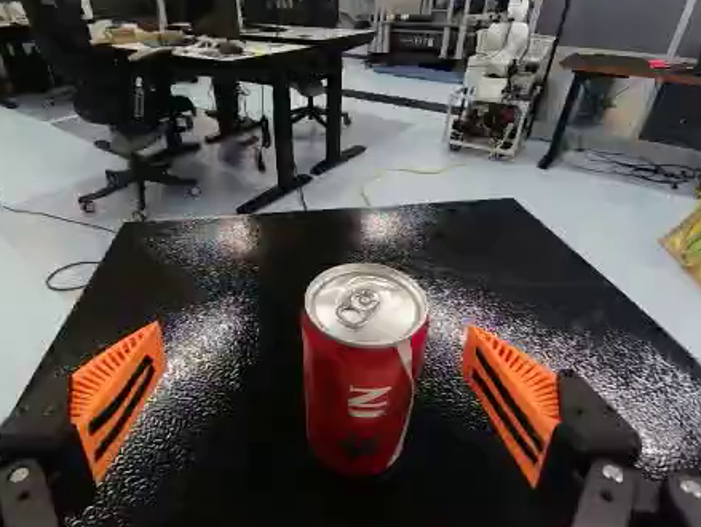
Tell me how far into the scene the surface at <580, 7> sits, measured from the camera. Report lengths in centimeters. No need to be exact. The camera is 259 centimeters from the surface at <580, 7>.
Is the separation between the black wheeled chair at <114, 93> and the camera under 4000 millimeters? yes
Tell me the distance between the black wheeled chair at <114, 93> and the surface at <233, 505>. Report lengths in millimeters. That's roughly 1929 millimeters.
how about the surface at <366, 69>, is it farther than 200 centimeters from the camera yes
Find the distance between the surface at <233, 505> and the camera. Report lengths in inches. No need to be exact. I'd say 8 inches.
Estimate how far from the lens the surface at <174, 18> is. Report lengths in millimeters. 2208 millimeters.
